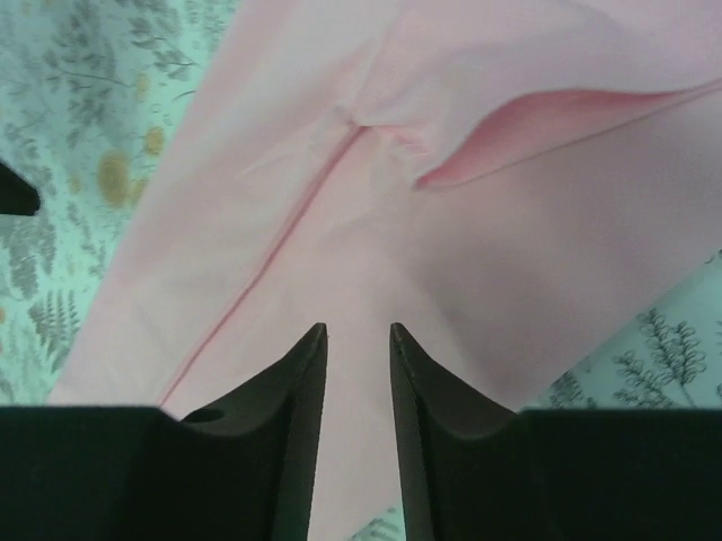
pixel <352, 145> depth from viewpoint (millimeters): 199
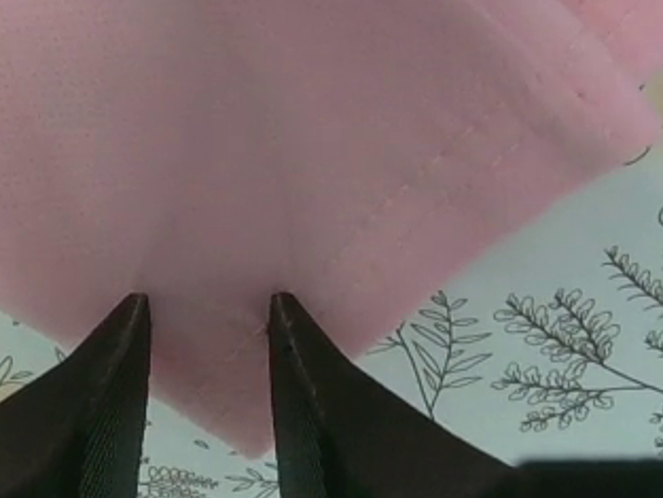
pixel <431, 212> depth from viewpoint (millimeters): 142
